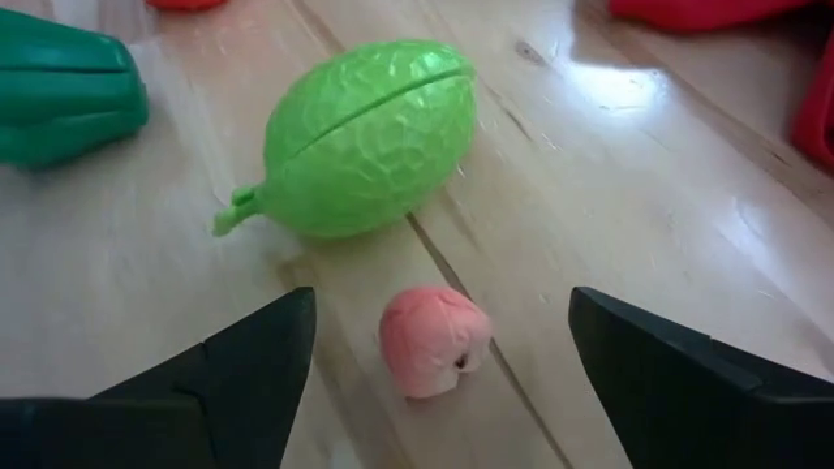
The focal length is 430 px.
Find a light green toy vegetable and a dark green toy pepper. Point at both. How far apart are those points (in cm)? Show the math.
Light green toy vegetable: at (372, 124), depth ≈ 10.2 cm
Dark green toy pepper: at (73, 99), depth ≈ 12.7 cm
Difference in the image plane ≈ 9.4 cm
Depth difference = 12.7 - 10.2 = 2.5 cm
Straight-line distance = √(difference in the image plane² + depth difference²) = √(9.4² + 2.5²) = 9.7 cm
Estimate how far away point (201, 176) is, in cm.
14.6
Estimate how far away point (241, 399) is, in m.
0.068
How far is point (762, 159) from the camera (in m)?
0.154
